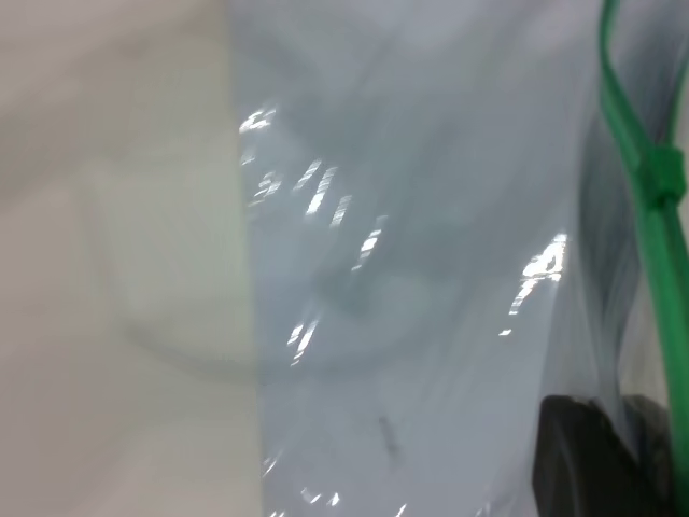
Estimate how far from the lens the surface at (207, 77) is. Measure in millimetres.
330 millimetres.
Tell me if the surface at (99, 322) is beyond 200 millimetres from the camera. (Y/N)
Y.
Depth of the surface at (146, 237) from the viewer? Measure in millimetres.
318 millimetres.
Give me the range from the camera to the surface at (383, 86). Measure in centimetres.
26.5 centimetres.
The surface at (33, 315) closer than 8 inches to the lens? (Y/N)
N.
